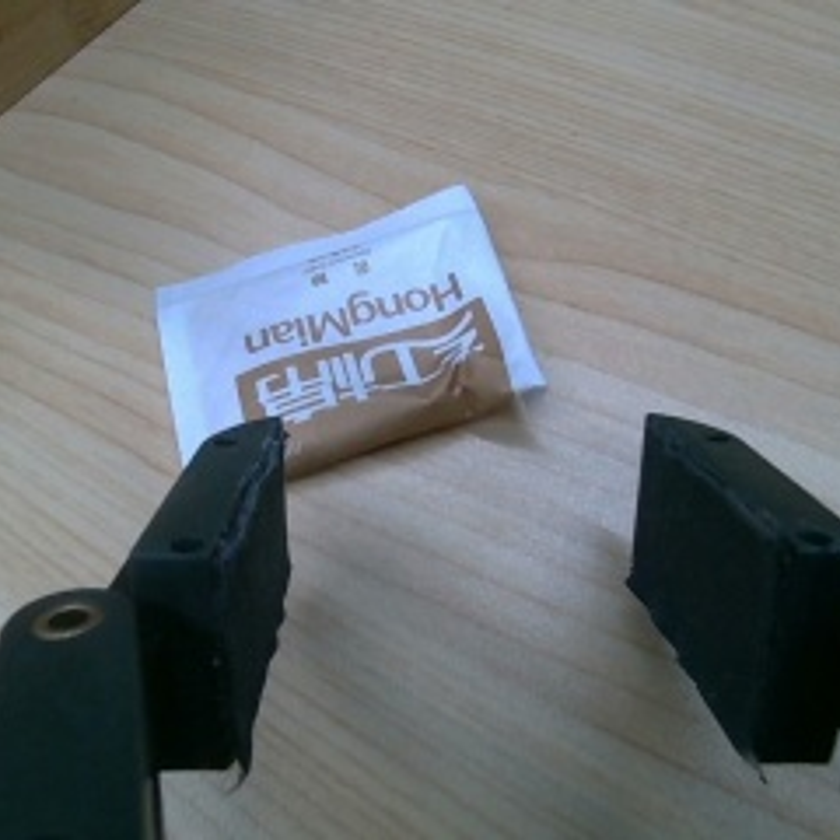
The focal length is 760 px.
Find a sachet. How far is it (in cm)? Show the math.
Pixel: (358, 344)
Opposite edges: (173, 404), (510, 287)
Span in the image = sqrt((510 - 173)**2 + (404 - 287)**2) = 357 px
True span ~ 6.0 cm
Depth = focal length * true span / span in the image = 760 * 6.0 / 357 = 12.8 cm
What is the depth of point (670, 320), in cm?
13.3
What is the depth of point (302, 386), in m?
0.12
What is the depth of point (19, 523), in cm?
12.2
